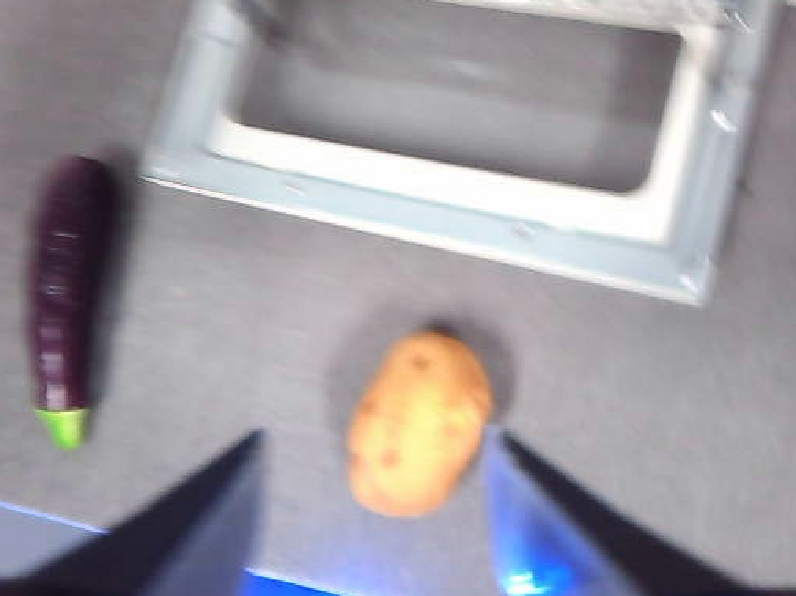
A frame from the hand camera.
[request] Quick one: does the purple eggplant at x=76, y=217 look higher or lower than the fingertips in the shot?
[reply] Higher
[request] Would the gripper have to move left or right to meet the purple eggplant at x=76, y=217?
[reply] Left
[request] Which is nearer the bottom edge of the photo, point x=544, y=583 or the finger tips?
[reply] Point x=544, y=583
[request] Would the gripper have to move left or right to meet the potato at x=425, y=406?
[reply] Right
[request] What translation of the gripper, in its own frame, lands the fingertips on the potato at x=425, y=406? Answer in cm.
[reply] Right: 1.9 centimeters, then down: 9.7 centimeters, then forward: 19.0 centimeters
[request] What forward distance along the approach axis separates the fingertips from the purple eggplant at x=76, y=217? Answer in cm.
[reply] Approx. 27.8 centimeters
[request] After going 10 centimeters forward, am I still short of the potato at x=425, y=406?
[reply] Yes
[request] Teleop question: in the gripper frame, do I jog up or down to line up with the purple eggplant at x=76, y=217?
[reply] Down
